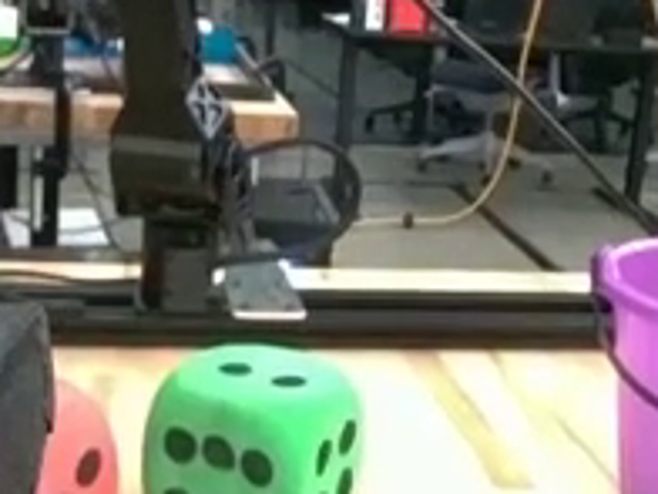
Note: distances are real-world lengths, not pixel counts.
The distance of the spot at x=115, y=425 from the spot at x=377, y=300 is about 25.3 centimetres.
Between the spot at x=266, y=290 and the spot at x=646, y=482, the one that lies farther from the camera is the spot at x=266, y=290.
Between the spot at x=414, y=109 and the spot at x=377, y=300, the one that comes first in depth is the spot at x=377, y=300.
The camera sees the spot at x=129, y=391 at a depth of 66.9 centimetres.
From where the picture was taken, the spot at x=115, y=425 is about 62.1 centimetres away.
